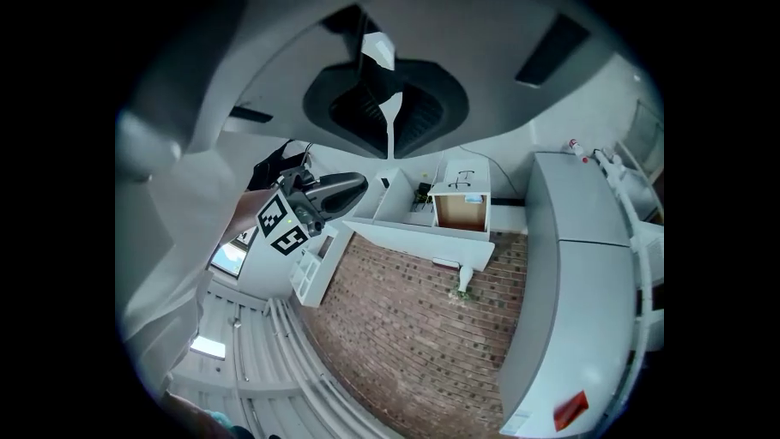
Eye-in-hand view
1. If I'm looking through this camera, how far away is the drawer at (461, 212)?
0.80m
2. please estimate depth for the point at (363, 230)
1.35m
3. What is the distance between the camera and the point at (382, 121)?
0.09m
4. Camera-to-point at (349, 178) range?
0.21m
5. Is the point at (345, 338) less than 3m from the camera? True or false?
true
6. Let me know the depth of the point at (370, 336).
1.15m
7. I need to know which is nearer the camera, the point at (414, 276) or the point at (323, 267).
the point at (414, 276)
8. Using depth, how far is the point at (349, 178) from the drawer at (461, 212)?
0.81m
